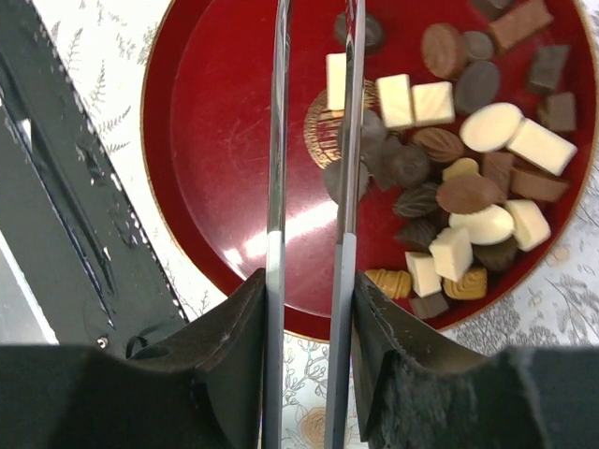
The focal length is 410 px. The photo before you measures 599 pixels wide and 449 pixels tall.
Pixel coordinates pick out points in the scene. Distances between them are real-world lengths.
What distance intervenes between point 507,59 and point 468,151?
6.5 cm

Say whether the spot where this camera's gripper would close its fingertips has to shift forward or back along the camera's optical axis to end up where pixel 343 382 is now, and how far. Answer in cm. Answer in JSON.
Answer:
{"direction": "back", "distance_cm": 3.1}

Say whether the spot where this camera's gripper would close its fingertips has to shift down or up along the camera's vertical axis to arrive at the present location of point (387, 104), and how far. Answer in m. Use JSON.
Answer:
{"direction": "up", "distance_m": 0.100}

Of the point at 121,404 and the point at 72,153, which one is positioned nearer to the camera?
the point at 121,404

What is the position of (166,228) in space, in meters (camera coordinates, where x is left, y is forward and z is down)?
(0.097, 0.297, 0.003)

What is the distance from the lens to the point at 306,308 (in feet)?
1.013

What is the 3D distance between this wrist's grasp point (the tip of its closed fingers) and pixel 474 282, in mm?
156

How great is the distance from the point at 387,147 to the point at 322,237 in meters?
0.081

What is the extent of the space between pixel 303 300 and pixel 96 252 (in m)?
0.178

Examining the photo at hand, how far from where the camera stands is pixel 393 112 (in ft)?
0.878

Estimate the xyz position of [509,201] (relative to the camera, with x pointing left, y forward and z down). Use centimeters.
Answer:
(-13.8, 26.0, -1.5)

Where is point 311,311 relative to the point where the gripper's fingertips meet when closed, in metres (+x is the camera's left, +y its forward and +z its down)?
(-0.005, 0.159, 0.046)

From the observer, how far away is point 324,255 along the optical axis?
11.91 inches

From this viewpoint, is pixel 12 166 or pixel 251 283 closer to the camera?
pixel 251 283

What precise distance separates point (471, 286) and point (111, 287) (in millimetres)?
280

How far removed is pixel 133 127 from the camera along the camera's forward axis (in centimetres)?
32.3

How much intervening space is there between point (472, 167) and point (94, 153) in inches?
11.30

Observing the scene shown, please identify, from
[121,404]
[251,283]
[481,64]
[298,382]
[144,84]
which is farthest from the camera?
[298,382]

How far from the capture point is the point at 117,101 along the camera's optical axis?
32.3 cm

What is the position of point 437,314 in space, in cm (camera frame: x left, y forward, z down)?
(-9.4, 27.2, 6.2)

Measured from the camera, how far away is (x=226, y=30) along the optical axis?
29.7cm

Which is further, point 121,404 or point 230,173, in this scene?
point 230,173

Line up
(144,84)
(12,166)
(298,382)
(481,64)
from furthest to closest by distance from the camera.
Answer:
(12,166)
(298,382)
(144,84)
(481,64)

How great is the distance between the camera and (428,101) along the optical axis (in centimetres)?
26.2

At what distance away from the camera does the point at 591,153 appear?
240mm

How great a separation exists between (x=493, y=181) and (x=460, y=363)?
0.731 ft

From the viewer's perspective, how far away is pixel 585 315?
0.904ft
